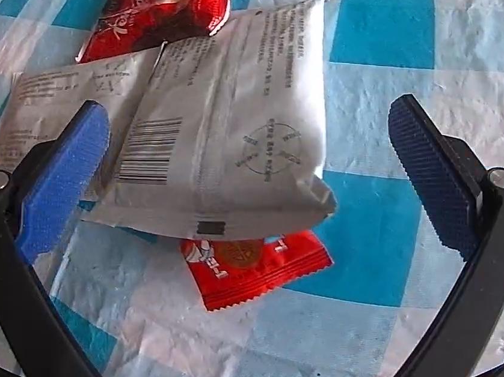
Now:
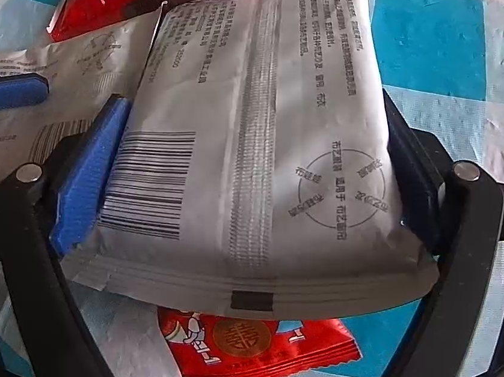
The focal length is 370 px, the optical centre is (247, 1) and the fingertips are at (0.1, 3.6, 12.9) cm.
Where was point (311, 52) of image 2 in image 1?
[265, 59]
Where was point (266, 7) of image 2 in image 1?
[240, 28]
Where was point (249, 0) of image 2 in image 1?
[230, 24]
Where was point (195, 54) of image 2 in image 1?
[188, 67]
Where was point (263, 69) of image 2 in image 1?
[229, 73]
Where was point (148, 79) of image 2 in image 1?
[154, 87]
